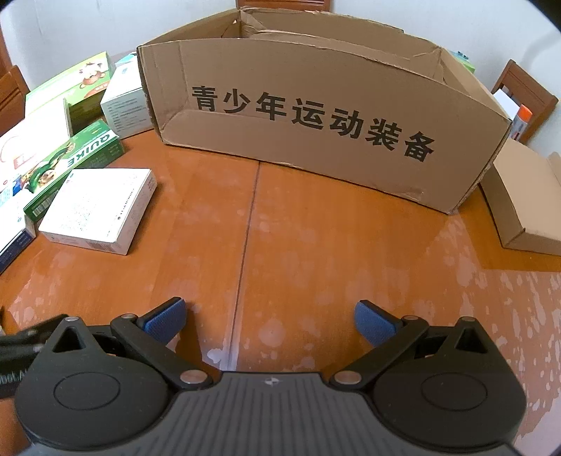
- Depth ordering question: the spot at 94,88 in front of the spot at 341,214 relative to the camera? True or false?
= false
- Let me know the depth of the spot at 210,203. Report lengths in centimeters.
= 18.6
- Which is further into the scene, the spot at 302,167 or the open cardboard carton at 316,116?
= spot at 302,167
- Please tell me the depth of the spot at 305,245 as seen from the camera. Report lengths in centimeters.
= 17.0
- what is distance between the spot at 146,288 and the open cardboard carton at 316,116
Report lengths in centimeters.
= 16.0
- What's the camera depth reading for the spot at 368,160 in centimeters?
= 17.4
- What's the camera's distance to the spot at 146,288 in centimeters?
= 15.2
